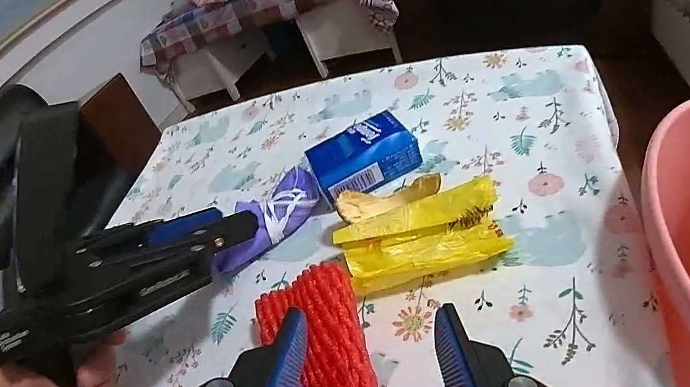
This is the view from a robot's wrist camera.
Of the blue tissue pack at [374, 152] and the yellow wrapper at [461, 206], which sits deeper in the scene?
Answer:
The blue tissue pack sits farther back.
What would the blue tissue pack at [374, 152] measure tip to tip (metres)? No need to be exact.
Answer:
Roughly 0.07 m at its longest.
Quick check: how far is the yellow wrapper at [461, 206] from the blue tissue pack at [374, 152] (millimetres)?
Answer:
It's about 79 mm.
